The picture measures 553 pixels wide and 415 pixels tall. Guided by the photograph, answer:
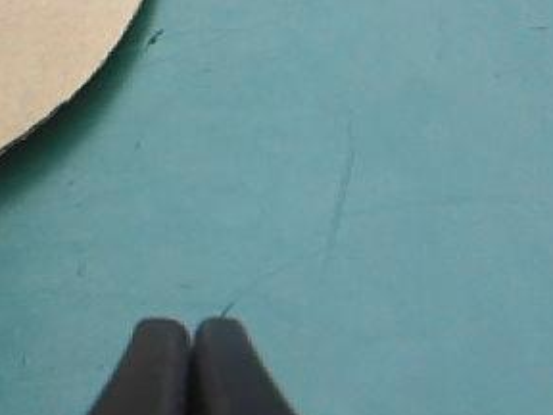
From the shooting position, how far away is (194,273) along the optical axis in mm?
228

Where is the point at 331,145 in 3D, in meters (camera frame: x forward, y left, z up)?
(0.242, -0.014, 0.016)

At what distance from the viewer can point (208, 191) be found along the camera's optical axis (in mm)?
236

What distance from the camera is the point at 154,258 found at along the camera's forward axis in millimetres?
229

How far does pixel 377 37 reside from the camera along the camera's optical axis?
0.254 m

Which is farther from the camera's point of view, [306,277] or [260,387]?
[306,277]

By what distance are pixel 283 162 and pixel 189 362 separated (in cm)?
13.8

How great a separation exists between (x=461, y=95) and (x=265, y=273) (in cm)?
7.0

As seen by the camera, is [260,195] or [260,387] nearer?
[260,387]

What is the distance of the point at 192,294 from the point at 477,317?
0.216 ft

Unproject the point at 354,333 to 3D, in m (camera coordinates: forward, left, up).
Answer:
(0.225, -0.018, -0.029)

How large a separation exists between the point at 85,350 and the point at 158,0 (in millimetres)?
96

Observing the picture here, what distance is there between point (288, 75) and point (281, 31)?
1.3 cm

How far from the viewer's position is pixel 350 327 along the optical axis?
0.741 feet

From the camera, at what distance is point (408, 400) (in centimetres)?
22.1

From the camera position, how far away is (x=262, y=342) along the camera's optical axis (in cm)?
22.3

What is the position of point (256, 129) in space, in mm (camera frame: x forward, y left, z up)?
(242, 5, 20)

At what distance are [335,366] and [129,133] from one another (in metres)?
0.076

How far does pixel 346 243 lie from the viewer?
23.3 centimetres

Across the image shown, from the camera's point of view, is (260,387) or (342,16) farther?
(342,16)

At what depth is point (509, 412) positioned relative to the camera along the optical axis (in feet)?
0.726
